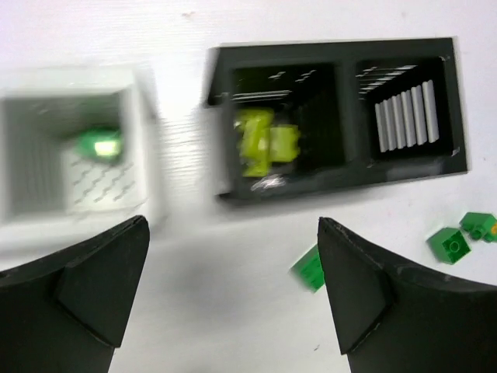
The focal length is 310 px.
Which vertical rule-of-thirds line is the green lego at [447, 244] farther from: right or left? left
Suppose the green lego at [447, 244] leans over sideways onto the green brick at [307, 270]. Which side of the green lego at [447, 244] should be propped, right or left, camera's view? left
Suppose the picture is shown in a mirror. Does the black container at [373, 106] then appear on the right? no
